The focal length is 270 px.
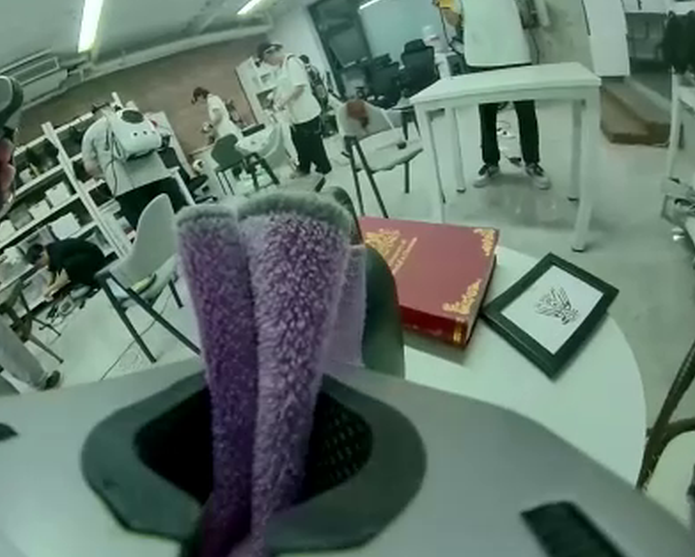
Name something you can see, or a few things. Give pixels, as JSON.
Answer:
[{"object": "purple cloth", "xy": [252, 348]}]

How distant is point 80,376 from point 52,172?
2.647 m

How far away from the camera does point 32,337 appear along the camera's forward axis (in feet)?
3.648

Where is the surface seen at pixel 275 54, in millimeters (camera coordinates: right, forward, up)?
(-577, 2003, 2197)

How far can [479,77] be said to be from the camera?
1.159 m

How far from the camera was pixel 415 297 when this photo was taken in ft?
1.105

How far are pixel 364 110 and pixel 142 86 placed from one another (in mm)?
3766

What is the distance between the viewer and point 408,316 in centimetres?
33.5

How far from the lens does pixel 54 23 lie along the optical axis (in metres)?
0.810

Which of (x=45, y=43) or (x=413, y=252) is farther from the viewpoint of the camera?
(x=45, y=43)

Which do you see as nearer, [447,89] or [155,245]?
[155,245]

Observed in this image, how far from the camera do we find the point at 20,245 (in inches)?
62.53

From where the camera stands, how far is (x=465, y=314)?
29.6 centimetres

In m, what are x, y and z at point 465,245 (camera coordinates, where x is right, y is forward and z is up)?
(0.164, 0.375, 0.041)

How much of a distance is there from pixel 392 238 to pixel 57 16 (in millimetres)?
3692

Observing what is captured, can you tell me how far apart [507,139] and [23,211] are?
534.1 cm

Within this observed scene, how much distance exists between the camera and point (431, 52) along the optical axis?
305.9 centimetres

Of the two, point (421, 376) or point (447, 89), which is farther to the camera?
point (447, 89)
